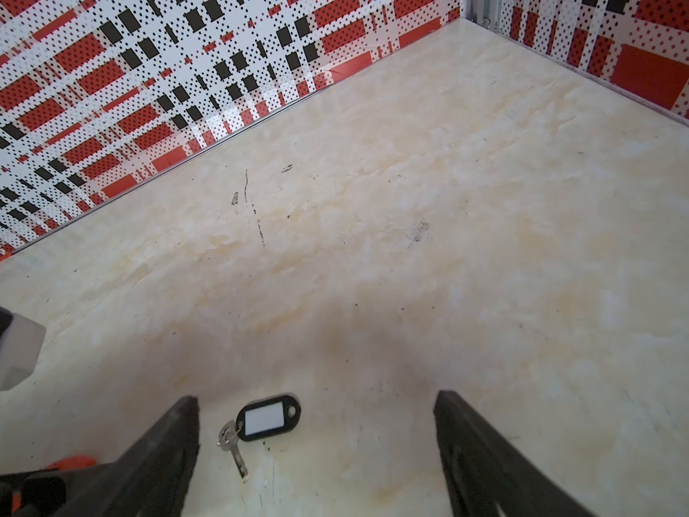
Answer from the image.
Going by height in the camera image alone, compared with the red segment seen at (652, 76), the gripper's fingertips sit lower.
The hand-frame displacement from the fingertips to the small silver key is 6.2cm left, 11.8cm down and 6.7cm forward.
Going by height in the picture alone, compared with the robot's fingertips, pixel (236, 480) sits lower.
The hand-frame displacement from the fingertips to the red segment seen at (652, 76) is 32.7cm right, 10.5cm up and 25.5cm forward.
